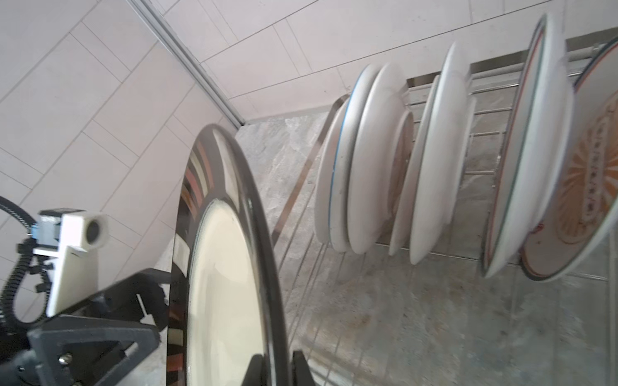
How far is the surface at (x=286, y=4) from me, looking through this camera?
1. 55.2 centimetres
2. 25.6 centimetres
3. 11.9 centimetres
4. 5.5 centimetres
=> 1.
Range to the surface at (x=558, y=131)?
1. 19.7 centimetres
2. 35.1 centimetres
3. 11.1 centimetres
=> 1.
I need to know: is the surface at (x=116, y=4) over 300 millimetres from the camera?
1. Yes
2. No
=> 1.
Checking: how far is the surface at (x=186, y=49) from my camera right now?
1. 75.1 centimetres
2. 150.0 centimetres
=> 1.
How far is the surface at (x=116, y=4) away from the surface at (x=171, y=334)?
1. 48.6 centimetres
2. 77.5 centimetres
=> 2.
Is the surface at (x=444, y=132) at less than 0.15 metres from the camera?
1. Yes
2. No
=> 2.
